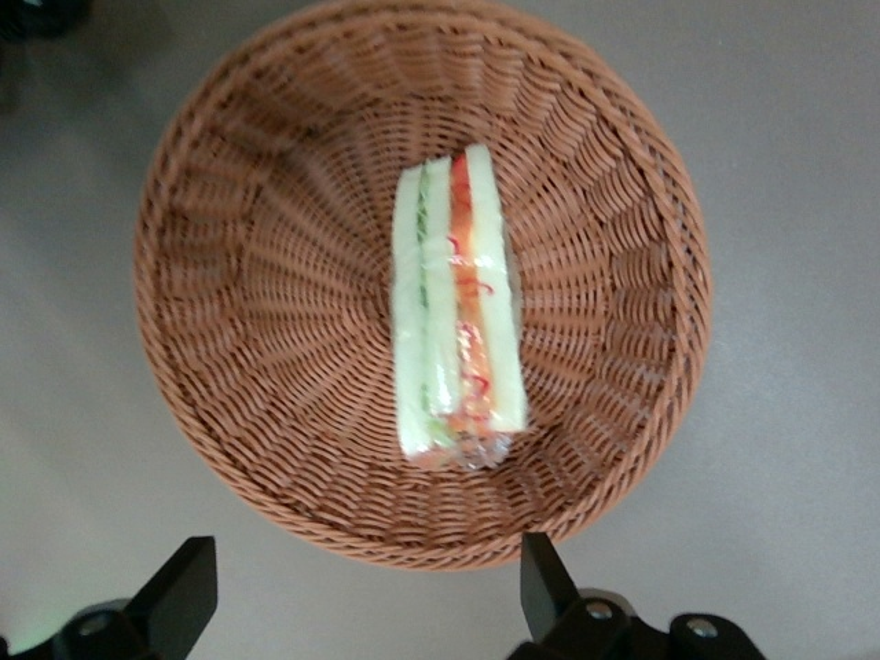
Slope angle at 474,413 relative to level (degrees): 7°
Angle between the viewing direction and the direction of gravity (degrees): 16°
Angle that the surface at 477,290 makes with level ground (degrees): 27°
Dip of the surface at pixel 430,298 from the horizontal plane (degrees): 29°
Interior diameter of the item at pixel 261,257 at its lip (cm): 27.0 cm
